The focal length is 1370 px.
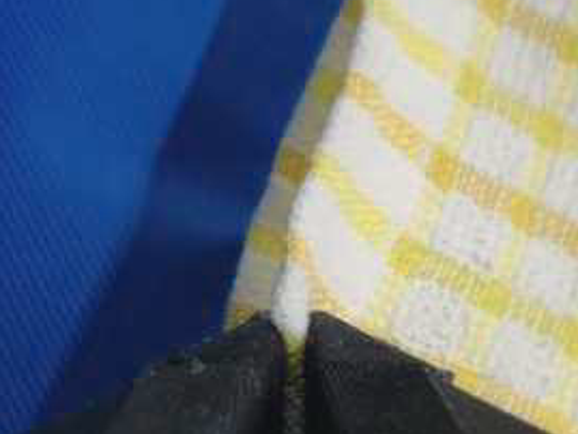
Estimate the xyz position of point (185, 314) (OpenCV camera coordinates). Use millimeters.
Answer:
(-14, 14, 189)

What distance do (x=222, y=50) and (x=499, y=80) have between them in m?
0.042

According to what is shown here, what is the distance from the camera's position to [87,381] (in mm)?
186

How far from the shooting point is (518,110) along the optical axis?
194 millimetres

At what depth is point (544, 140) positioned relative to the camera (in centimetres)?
19.2

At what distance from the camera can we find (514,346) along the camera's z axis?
184 millimetres

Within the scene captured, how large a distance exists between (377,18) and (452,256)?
0.113ft

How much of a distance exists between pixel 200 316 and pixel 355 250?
0.024m

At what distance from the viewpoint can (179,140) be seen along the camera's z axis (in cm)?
20.0

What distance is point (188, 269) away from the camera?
0.630 ft

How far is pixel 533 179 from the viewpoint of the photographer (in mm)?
191

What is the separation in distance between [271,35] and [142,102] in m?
0.022

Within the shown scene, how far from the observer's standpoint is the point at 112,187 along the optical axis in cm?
19.8

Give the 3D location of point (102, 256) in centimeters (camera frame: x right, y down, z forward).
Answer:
(-2.6, 0.6, 19.3)

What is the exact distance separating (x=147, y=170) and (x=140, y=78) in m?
0.015

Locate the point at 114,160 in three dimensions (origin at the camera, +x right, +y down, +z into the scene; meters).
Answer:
(-0.025, -0.008, 0.199)

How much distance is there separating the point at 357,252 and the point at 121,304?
0.034 meters

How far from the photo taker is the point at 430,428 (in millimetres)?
103
